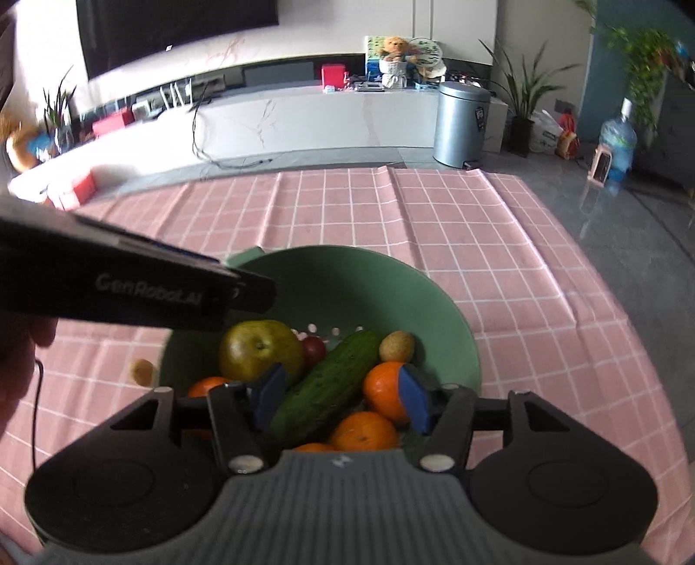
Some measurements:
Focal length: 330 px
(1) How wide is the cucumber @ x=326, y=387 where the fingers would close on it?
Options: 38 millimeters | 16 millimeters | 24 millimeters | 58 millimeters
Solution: 38 millimeters
